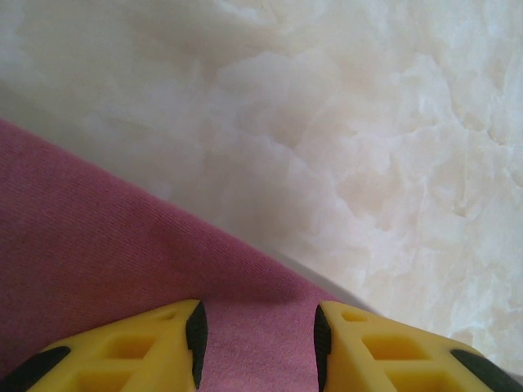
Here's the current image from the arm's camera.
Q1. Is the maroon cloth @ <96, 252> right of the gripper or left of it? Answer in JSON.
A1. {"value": "left"}

